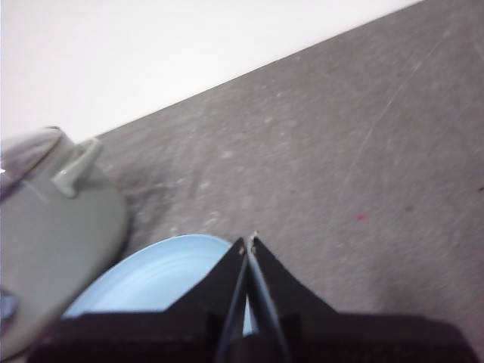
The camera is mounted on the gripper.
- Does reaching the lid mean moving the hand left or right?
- Left
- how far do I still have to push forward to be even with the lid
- 29 cm
